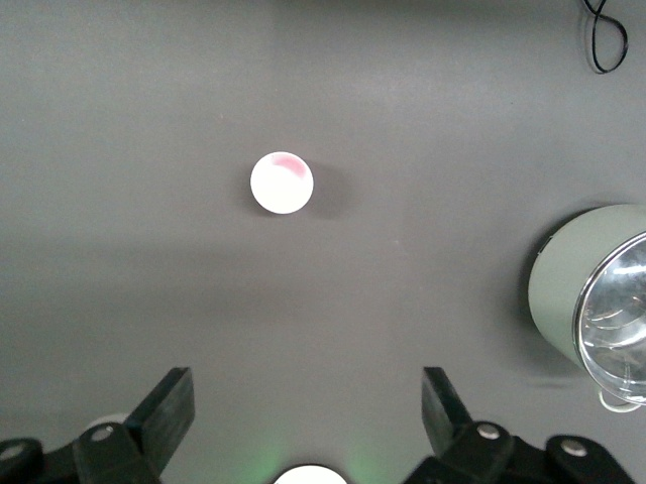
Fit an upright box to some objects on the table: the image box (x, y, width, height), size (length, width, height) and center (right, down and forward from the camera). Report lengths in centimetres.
white round object: [250, 151, 64, 63], [8.0, 7.9, 4.9], [-5.6, -8.4, 54.4] cm

